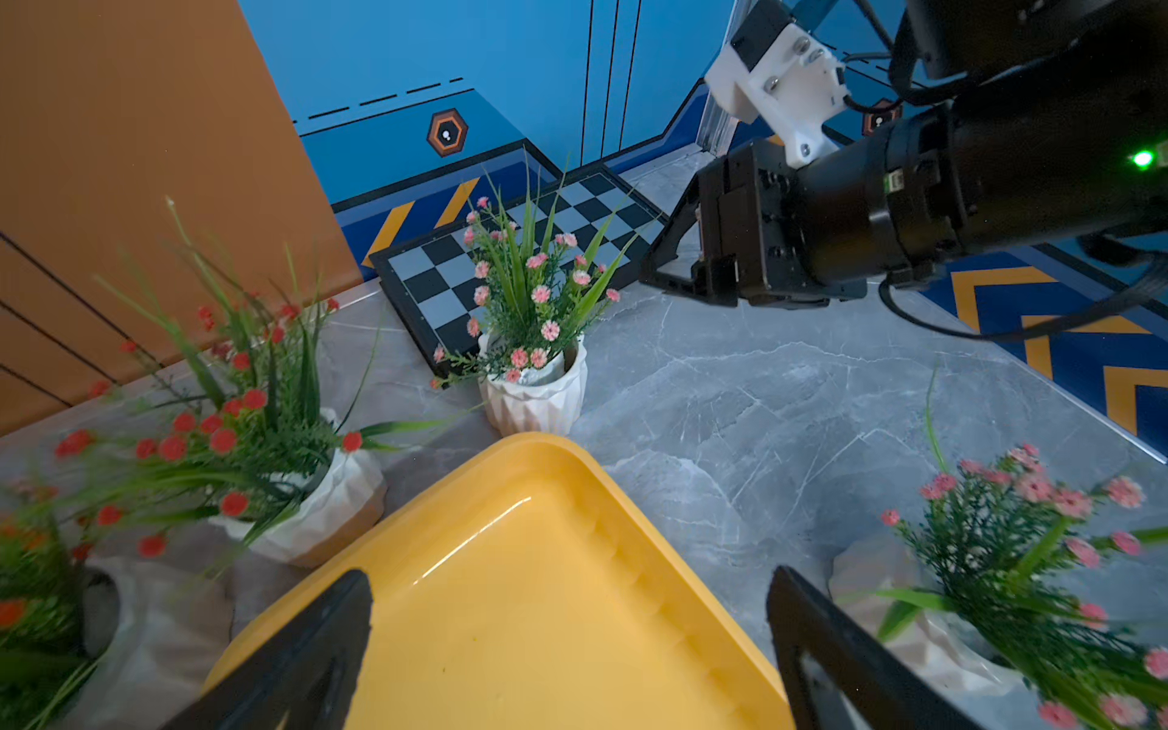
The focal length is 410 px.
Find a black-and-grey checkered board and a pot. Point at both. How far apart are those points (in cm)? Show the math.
Black-and-grey checkered board: at (423, 269), depth ~ 41.9 cm
Pot: at (537, 404), depth ~ 31.1 cm
Gap in the image plane ~ 17.2 cm
Depth gap = 41.9 - 31.1 = 10.8 cm
Distance = sqrt(gap in the image plane**2 + depth gap**2) = sqrt(17.2**2 + 10.8**2) = 20.3 cm
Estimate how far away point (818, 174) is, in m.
0.181
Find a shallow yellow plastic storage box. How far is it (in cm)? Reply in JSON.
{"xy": [545, 617], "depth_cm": 28.5}
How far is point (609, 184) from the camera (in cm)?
52.0
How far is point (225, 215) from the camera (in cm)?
35.8
